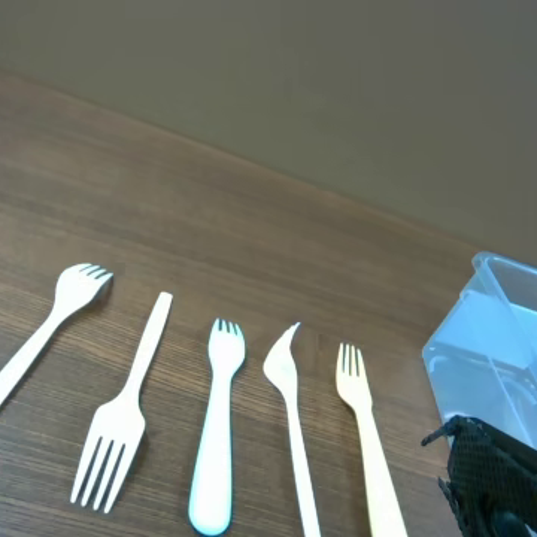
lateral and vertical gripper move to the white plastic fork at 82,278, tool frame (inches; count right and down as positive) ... -4, 3
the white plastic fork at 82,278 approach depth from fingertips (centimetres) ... 23
